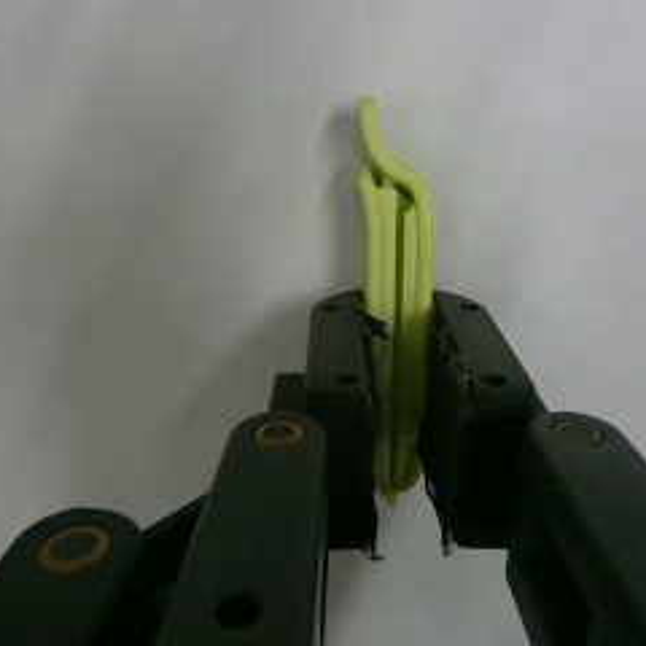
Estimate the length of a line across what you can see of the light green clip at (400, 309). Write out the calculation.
True size ≈ 5.2 cm
Endpoints: (393, 158), (409, 486)
Size in the image = √((409 − 393)² + (486 − 158)²) = 328 px
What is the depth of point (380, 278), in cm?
8.3
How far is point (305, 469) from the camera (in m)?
0.065
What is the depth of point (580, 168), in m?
0.102
